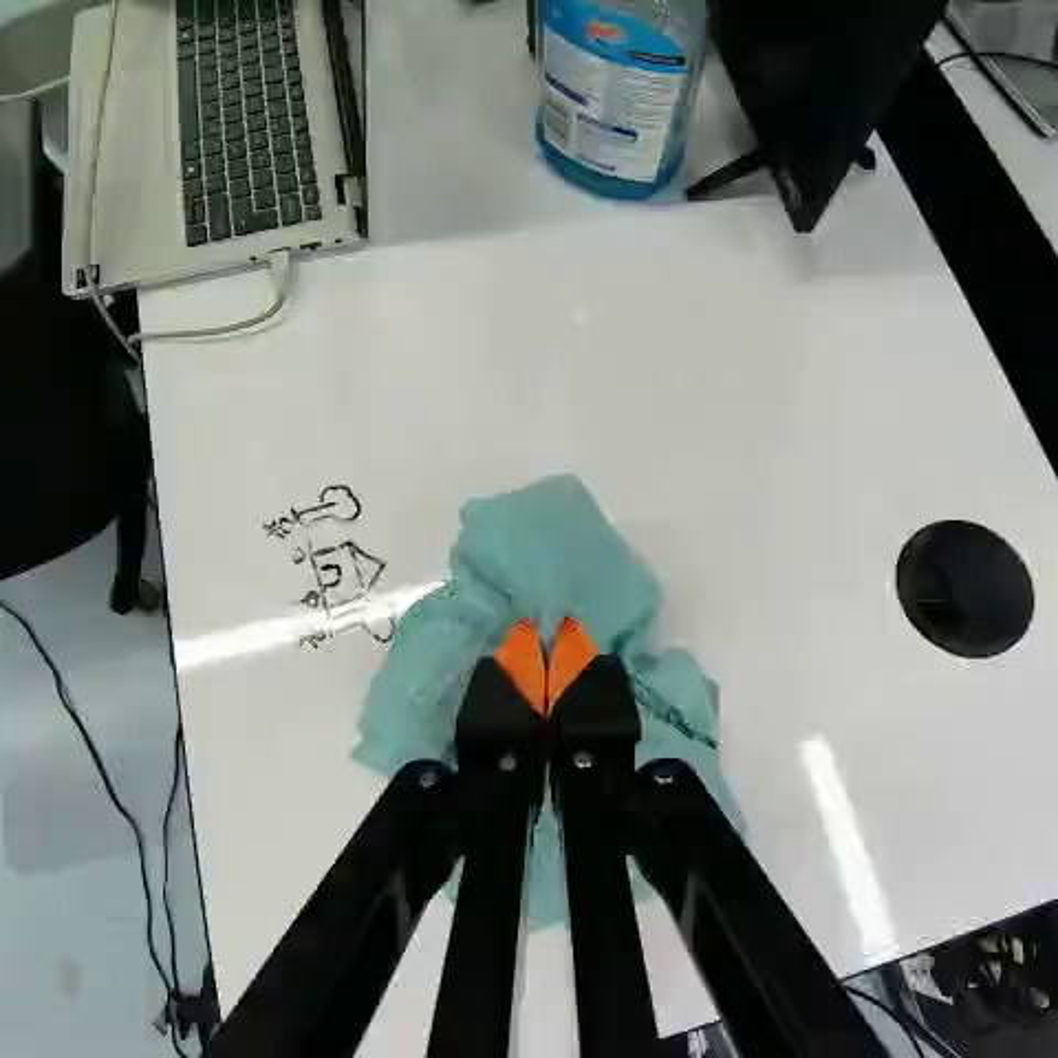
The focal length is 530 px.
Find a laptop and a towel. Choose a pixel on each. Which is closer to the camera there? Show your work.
Laptop: at (228, 148), depth ≈ 40.0 cm
Towel: at (536, 556), depth ≈ 20.3 cm
Depths: 20.3 < 40.0
Closer to the camera: towel
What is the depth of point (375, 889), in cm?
9.8
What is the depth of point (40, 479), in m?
0.61
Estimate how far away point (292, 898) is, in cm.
29.6
